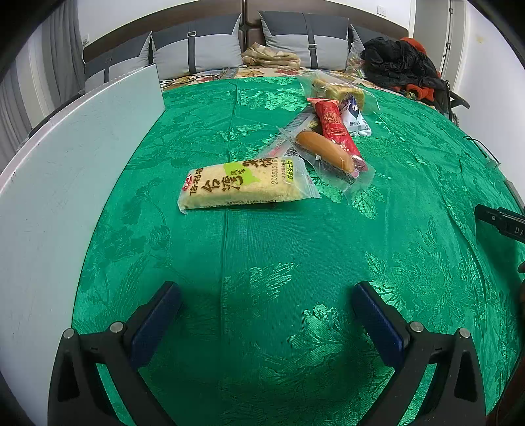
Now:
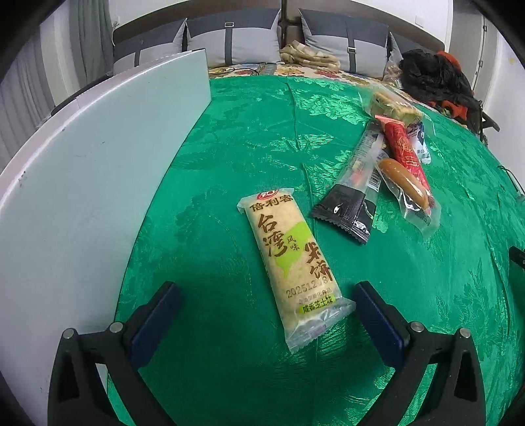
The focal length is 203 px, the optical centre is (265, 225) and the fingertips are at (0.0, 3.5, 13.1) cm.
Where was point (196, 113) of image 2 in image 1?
[149, 122]
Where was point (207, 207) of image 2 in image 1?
[147, 195]
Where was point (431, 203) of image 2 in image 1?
[361, 166]
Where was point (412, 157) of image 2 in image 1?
[338, 127]
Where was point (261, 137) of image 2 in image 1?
[199, 135]
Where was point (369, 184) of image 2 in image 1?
[285, 156]
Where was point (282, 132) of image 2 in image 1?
[218, 127]
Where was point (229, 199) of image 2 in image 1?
[164, 186]
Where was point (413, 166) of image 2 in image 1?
[339, 135]
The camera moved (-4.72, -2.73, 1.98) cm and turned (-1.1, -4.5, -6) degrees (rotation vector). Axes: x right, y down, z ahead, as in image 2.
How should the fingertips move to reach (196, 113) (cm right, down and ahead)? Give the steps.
Match in image 1: (149, 122)
Lens distortion: too large to triangulate
Depth by eye ~ 23.0 cm
Right of the camera ~ -9.2 cm
Down from the camera ~ -15.0 cm
From the fingertips = (right, down, depth) - fingertips = (-9.2, -15.0, 23.0) - (0.0, 3.5, 13.1) = (-9.2, -18.5, 9.9) cm
Between the fingers? no
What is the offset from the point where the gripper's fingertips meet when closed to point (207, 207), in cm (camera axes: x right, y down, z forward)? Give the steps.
Match in image 1: (147, 195)
Lens distortion: too large to triangulate
Depth by eye ~ 14.8 cm
Right of the camera ~ -4.4 cm
Down from the camera ~ -1.3 cm
From the fingertips = (right, down, depth) - fingertips = (-4.4, -1.3, 14.8) - (0.0, 3.5, 13.1) = (-4.4, -4.8, 1.7) cm
Between the fingers? no
